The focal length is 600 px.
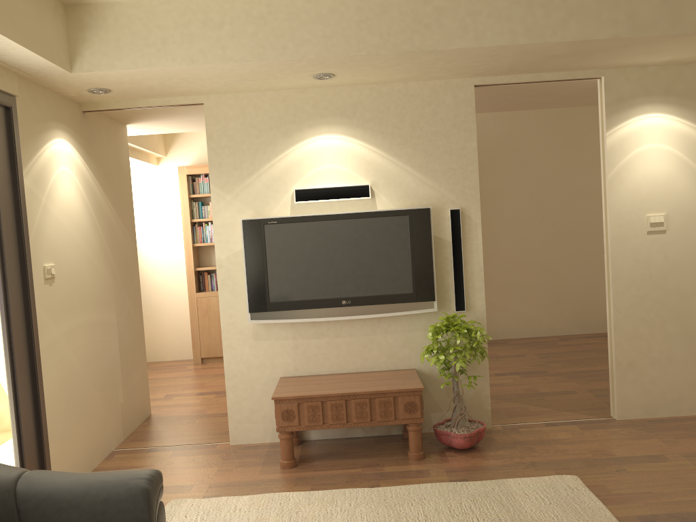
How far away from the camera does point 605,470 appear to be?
3.67m

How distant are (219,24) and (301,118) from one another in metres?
0.99

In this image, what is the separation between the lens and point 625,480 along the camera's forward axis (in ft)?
11.5

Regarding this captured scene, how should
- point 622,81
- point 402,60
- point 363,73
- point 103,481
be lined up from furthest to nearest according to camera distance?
point 622,81 → point 363,73 → point 402,60 → point 103,481

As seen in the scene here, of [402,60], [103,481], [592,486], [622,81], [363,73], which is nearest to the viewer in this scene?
[103,481]

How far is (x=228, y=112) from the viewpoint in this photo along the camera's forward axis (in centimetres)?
439

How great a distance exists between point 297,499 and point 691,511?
83.5 inches

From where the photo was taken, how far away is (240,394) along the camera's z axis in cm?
451

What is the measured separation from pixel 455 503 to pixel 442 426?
0.95 metres

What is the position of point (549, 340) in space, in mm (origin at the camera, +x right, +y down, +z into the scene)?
(2503, 992, 7487)

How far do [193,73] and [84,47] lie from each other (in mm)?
635

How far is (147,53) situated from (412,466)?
3.06m

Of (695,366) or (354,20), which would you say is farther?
(695,366)

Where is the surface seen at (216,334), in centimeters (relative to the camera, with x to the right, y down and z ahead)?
(-163, 90, 745)

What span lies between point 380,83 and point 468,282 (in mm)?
1590

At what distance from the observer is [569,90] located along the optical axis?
16.6 feet

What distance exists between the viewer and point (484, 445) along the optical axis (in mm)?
4201

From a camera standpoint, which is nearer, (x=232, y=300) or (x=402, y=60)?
(x=402, y=60)

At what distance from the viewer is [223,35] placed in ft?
11.8

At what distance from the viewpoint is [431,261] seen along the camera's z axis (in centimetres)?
434

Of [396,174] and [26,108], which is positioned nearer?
[26,108]

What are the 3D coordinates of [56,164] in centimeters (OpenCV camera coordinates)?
(-192, -64, 397)

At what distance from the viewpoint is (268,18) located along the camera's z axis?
3581mm
